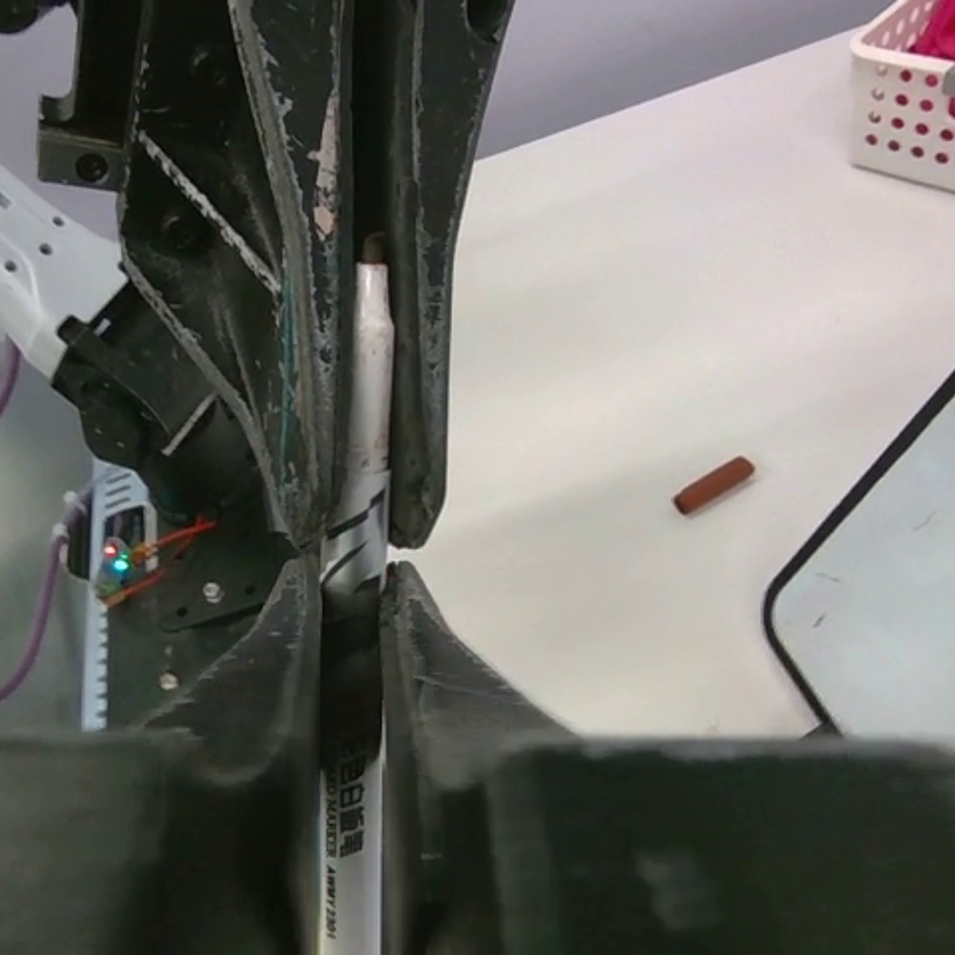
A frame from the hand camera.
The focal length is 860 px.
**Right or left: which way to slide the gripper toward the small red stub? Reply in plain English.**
That's right.

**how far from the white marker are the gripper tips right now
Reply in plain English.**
The fingertips are 0.030 meters from the white marker.

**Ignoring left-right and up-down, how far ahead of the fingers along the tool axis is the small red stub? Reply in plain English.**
Approximately 0.188 meters.

